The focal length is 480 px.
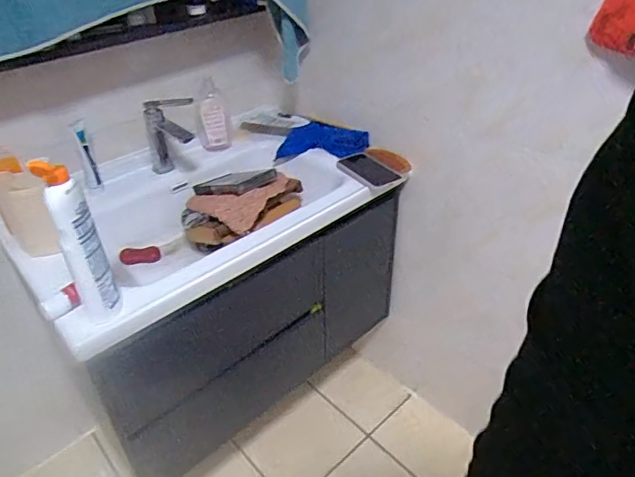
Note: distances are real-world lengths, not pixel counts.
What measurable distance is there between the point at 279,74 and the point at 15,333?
0.988m

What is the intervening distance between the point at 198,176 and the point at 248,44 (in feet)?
1.160

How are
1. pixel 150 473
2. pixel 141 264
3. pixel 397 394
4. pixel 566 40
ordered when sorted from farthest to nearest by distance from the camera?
pixel 397 394, pixel 141 264, pixel 150 473, pixel 566 40

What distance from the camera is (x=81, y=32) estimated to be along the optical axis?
813 millimetres

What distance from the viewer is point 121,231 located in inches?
42.65

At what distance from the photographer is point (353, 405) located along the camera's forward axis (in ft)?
4.901

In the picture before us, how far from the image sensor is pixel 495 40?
2.824 feet

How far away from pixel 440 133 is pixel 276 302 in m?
0.506

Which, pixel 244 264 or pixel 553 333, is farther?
pixel 244 264

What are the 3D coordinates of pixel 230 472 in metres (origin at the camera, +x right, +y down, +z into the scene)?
(-0.249, 0.665, 1.341)

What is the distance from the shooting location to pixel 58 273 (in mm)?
889

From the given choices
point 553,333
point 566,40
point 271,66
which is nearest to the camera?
point 553,333

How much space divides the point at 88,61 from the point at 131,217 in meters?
0.358

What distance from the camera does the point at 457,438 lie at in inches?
56.83

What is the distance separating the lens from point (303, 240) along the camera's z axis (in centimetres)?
97.7

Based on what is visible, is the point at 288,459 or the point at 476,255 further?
the point at 288,459

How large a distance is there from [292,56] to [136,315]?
86.5cm

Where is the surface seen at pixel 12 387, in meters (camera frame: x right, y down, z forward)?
(-0.819, 0.399, 1.220)

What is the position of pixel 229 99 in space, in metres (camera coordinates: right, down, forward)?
(-0.232, -0.366, 1.242)

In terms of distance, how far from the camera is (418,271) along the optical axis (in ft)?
3.949

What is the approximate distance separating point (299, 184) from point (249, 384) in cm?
49.0

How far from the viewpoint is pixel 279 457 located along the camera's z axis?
1.377 meters
